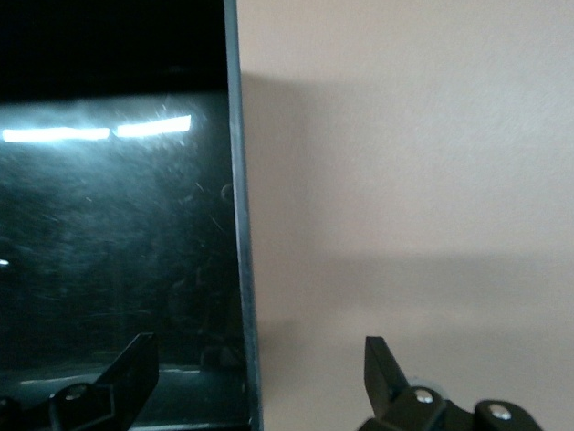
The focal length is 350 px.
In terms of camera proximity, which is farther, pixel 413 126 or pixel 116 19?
pixel 413 126

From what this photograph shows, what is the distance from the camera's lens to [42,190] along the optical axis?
0.666 ft

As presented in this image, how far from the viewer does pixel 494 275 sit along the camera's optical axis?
0.21 meters

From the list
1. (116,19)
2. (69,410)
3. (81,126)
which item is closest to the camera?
(69,410)

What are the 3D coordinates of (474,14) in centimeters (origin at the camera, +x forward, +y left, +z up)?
(20.5, -11.0, 11.8)

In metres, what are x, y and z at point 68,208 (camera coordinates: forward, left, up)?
(0.204, 0.127, 0.004)

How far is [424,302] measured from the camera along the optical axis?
0.21m

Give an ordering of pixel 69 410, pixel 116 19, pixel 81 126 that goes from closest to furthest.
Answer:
pixel 69 410, pixel 116 19, pixel 81 126

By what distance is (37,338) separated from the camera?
0.21 meters

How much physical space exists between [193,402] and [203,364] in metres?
0.02

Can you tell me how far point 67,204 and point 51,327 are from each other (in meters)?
0.07

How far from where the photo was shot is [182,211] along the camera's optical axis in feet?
0.67

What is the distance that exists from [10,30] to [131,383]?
0.523 feet

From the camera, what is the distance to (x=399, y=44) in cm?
20.5

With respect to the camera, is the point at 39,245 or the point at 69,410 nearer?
the point at 69,410

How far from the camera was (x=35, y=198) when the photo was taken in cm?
20.3

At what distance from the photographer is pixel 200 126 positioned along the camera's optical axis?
20.3 centimetres

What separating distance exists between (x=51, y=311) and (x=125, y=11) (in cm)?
17.0

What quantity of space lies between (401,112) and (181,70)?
130 mm

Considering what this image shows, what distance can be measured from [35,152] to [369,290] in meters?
0.21

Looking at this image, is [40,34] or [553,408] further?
[553,408]

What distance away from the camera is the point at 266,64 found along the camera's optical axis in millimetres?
204

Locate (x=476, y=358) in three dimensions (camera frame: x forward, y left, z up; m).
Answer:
(0.214, -0.116, -0.087)
